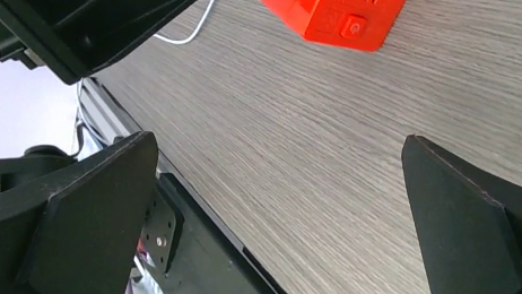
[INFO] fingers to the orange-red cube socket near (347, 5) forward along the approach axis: 9 cm
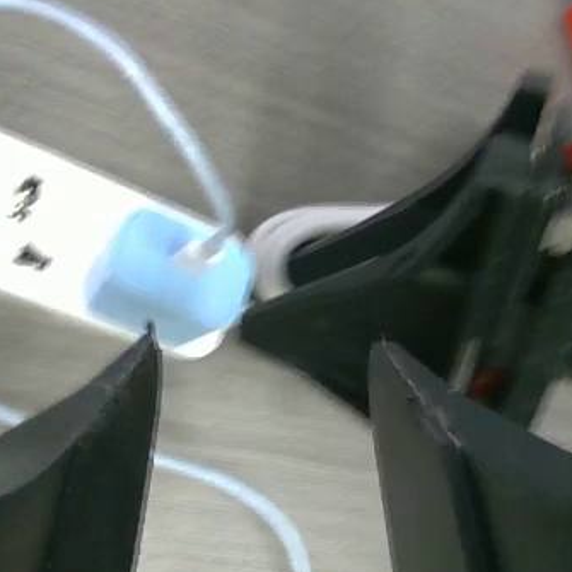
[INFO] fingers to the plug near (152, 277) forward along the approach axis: 5 cm
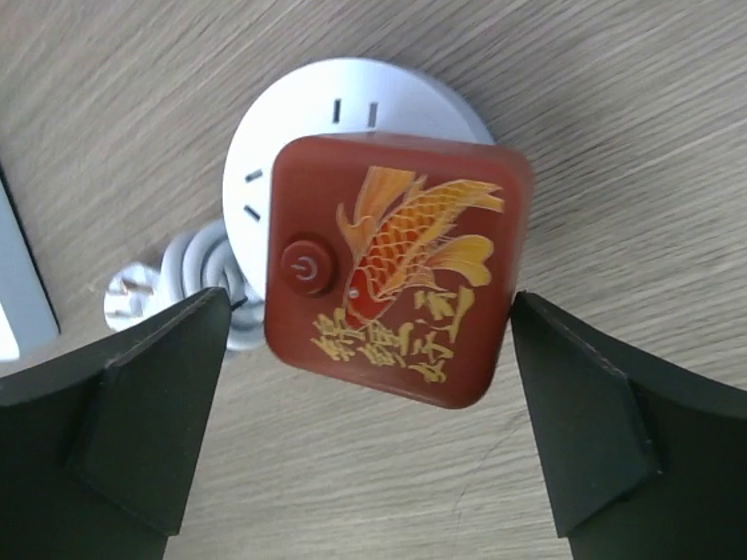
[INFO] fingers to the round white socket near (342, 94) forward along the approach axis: 6 cm
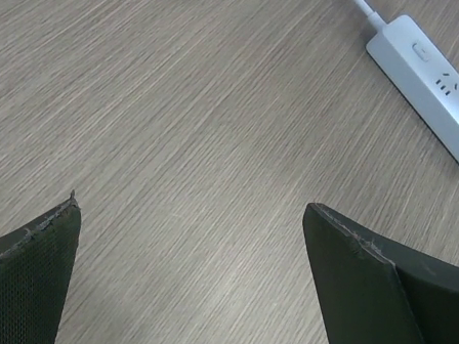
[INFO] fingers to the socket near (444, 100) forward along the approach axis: 18 cm
